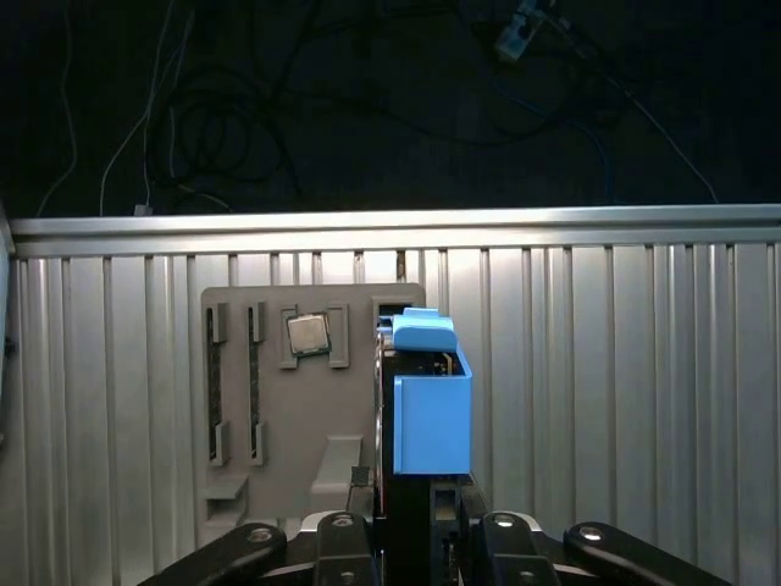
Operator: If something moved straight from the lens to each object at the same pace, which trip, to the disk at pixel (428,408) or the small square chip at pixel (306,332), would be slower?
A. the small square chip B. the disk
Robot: A
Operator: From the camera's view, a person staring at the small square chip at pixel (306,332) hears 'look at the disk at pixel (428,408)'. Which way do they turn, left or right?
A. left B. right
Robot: B
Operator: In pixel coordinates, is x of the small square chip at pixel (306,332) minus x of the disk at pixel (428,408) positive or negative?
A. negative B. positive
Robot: A
